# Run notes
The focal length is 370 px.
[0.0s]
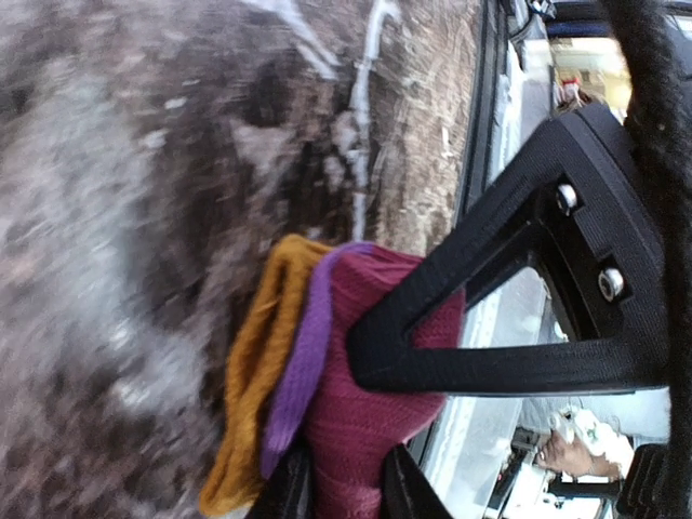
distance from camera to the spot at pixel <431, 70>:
155 millimeters
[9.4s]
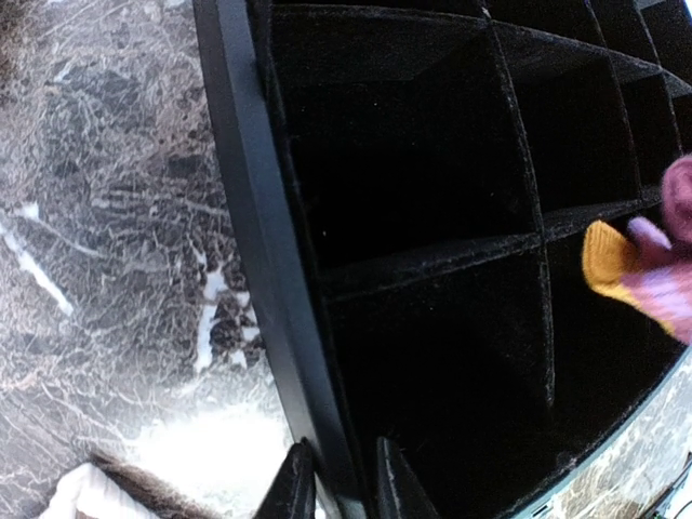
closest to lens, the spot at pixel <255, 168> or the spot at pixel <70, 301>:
the spot at pixel <255, 168>
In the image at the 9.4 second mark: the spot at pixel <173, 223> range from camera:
124 millimeters
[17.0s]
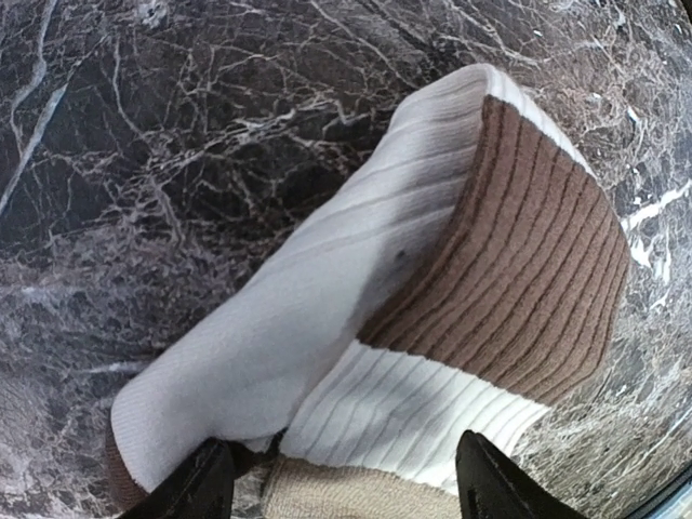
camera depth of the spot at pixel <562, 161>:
75 millimeters
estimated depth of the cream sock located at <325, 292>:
74 millimeters
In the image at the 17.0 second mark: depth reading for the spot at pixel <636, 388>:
136 millimeters
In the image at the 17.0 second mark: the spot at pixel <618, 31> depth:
96 millimeters
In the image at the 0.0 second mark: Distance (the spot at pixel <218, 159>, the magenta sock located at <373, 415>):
68 millimeters
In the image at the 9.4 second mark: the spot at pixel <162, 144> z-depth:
121 millimeters
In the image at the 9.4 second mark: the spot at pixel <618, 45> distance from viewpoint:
145 millimeters
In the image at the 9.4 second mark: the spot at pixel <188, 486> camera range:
128 millimeters
